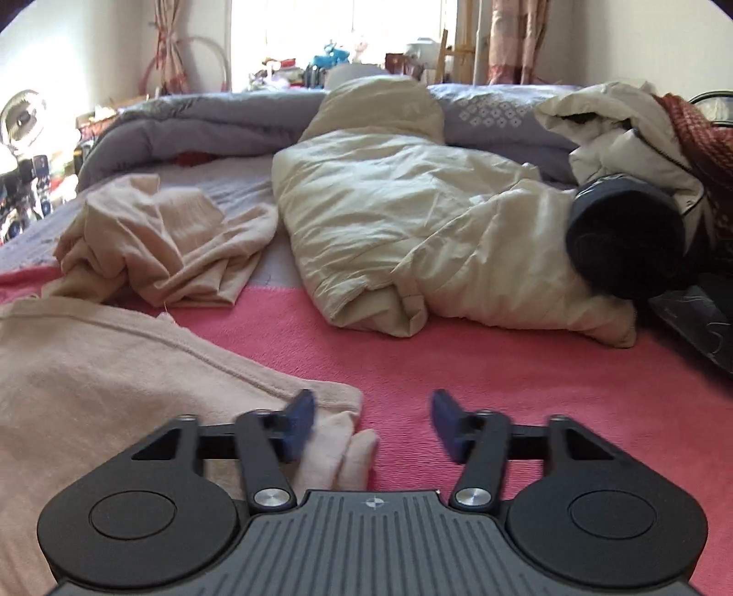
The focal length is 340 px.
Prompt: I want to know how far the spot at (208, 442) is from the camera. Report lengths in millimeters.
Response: ~82 millimeters.

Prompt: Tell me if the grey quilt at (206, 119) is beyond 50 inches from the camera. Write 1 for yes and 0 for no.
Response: 0

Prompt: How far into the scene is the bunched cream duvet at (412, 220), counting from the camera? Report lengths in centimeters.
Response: ~27.1 centimeters.

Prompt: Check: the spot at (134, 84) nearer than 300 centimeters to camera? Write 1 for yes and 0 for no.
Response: 1

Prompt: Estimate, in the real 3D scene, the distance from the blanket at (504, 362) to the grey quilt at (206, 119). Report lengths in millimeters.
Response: ~814 millimeters.

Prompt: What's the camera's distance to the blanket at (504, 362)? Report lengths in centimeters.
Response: ~21.5 centimeters.

